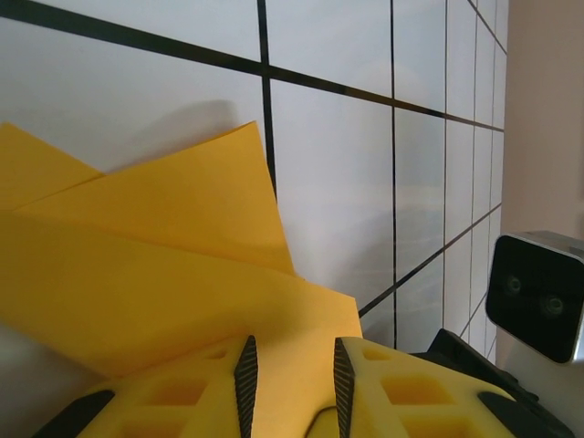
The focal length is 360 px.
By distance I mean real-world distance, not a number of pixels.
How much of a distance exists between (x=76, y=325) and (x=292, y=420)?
7.8cm

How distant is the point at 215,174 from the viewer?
0.303 feet

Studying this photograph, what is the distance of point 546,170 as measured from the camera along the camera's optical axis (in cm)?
53.2

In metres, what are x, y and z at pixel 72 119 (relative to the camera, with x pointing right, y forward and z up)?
(-0.041, 0.068, 0.019)

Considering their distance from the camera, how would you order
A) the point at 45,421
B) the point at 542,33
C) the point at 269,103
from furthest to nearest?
the point at 542,33
the point at 269,103
the point at 45,421

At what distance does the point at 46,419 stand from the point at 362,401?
0.059 m

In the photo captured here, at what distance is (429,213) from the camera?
0.245 meters

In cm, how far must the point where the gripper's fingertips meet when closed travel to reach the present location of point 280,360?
1.5

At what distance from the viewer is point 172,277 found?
0.264ft

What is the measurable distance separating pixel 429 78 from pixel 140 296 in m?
0.225

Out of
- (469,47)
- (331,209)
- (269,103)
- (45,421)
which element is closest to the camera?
(45,421)

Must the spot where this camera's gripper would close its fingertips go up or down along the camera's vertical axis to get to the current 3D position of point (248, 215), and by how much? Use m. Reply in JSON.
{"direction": "up", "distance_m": 0.036}

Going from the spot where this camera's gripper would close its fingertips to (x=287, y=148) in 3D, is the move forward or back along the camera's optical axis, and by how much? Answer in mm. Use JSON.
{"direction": "forward", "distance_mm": 26}

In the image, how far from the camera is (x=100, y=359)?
0.236ft

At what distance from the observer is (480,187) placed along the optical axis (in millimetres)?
380

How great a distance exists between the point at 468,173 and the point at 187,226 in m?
0.315

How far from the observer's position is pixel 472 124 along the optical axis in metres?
0.337

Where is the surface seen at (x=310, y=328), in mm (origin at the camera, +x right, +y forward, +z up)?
(6, 110, -33)

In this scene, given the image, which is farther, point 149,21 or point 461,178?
point 461,178

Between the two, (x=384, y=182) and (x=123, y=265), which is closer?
(x=123, y=265)

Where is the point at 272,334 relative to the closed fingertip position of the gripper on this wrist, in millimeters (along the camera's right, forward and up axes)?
(-6, 8, 2)

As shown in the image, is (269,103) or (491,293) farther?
(491,293)

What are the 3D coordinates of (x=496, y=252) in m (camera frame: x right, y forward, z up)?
(0.090, 0.156, -0.014)

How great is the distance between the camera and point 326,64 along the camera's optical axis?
0.446 ft

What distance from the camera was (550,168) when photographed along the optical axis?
529 mm

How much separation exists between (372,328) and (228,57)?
0.143 m

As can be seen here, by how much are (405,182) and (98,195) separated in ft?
0.566
